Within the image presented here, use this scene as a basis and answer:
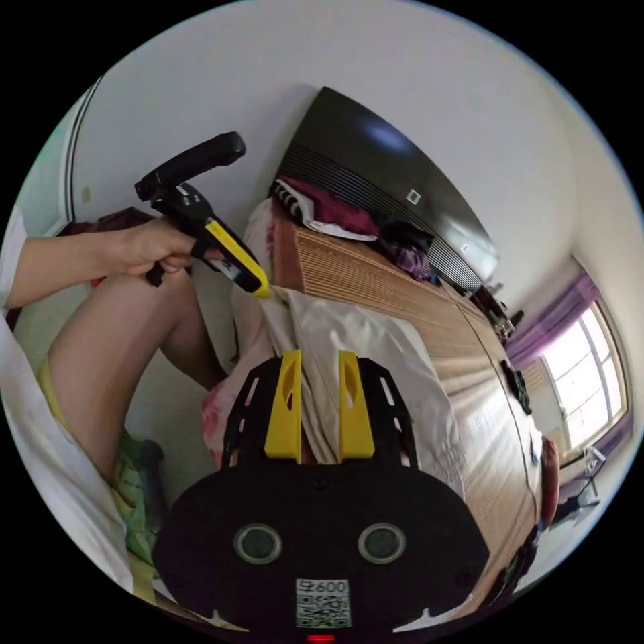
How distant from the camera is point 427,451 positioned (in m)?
0.311

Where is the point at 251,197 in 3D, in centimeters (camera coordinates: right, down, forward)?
(-46.6, -93.6, 110.6)

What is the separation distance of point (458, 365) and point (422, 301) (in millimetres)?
331

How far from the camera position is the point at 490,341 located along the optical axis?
1.193 metres

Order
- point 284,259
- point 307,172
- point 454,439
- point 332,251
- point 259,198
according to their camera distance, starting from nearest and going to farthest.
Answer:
1. point 454,439
2. point 284,259
3. point 332,251
4. point 307,172
5. point 259,198

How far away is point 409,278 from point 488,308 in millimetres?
2189

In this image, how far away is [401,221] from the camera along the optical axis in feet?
3.385

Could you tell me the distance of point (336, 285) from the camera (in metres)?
0.541

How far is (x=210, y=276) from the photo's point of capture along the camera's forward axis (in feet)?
4.142

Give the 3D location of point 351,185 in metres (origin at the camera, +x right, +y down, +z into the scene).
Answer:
(0.205, -0.904, 0.981)

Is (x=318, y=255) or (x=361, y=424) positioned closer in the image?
(x=361, y=424)

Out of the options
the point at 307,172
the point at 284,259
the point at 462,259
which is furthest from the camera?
the point at 462,259

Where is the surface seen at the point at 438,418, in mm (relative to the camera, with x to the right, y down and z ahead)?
(270, 195, 355)

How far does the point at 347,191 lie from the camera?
1007 millimetres

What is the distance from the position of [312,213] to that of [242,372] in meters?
0.624

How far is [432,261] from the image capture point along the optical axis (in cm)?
153.8

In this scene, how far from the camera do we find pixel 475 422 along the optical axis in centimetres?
48.3

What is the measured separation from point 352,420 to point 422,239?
1.249 meters

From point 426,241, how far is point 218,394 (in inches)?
50.59

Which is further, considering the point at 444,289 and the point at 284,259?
the point at 444,289

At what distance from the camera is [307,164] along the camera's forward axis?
2.798 feet

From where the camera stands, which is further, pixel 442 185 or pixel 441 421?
pixel 442 185

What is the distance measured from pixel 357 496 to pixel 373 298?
59.8 centimetres
